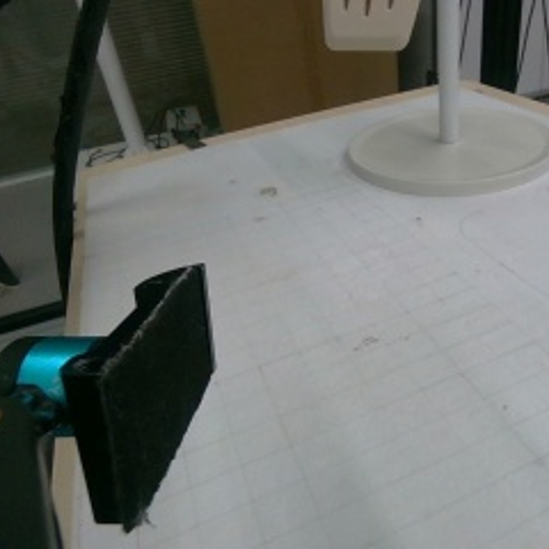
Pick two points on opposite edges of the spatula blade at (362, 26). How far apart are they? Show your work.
Physical span ≈ 6.7 cm
Opposite edges: (323, 26), (412, 26)
Span in the image = 412 - 323 = 89 px
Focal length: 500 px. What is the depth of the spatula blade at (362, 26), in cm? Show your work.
Depth = focal length · physical span / span in the image = 500 · 6.7 / 89 = 37.6 cm
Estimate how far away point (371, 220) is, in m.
0.403
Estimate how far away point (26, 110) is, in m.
2.328
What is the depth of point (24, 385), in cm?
7.4
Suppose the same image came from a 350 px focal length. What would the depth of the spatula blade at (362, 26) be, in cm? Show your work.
Depth = focal length · physical span / span in the image = 350 · 6.7 / 89 = 26.3 cm
